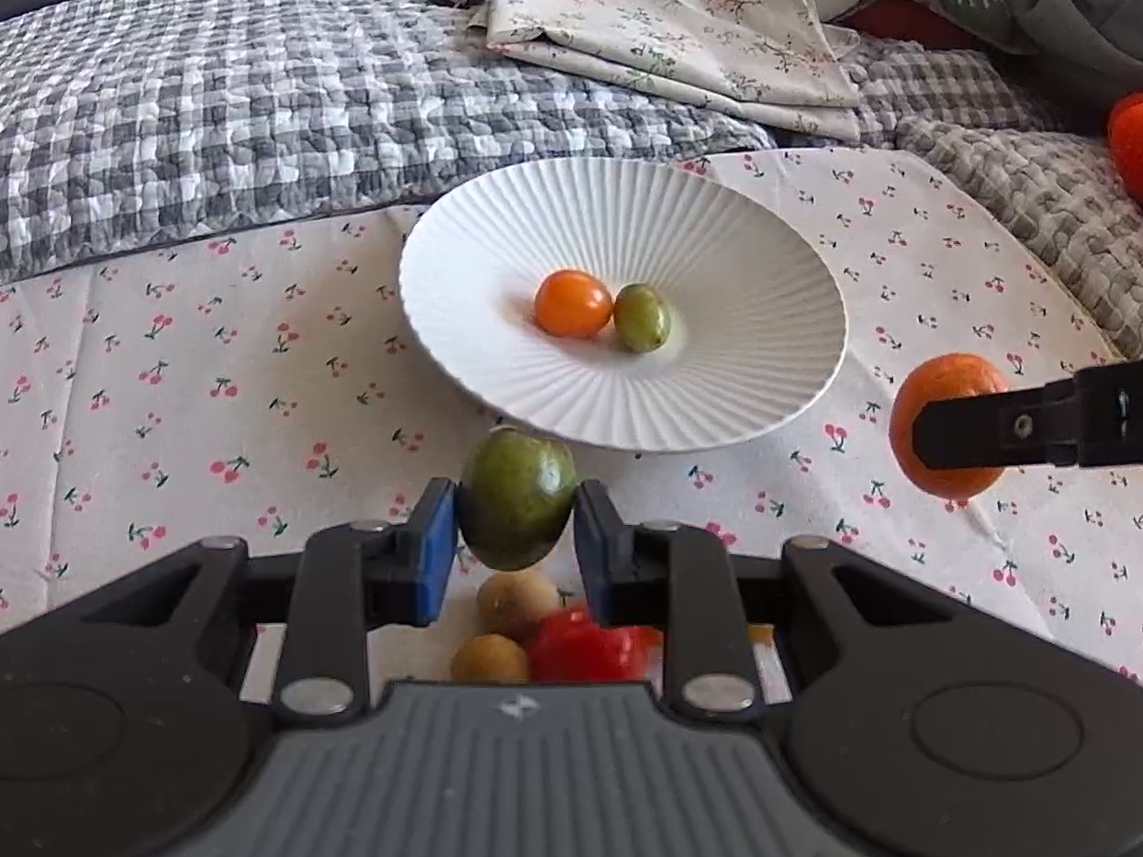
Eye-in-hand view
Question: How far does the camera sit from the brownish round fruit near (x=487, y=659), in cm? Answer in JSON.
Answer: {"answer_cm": 20.2}

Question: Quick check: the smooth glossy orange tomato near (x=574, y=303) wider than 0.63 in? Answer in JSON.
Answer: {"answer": true}

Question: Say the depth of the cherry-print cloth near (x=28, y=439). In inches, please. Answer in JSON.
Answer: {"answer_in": 10.7}

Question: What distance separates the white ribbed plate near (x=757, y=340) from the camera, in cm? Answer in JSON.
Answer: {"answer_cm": 32.1}

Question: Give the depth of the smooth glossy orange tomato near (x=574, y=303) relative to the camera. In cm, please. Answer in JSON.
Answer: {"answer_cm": 32.5}

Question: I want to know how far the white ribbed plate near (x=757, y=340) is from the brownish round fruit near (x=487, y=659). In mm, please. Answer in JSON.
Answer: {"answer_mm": 201}

